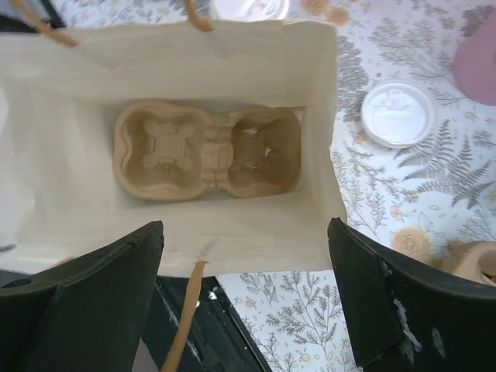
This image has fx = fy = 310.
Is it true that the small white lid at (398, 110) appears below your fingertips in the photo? no
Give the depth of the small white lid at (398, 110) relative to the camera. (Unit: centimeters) 39.6 cm
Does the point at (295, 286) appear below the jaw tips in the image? yes
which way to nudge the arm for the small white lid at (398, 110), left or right right
